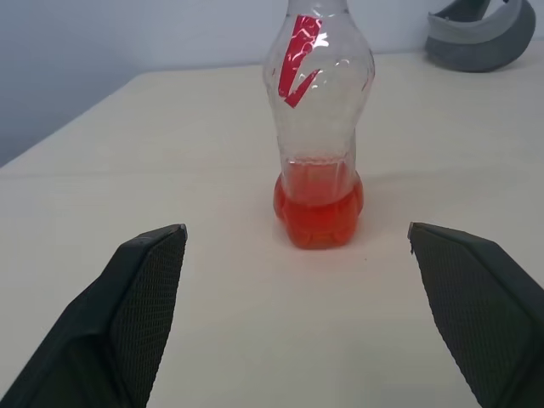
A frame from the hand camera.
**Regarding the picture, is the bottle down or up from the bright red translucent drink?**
Up

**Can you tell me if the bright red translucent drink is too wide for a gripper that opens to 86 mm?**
No

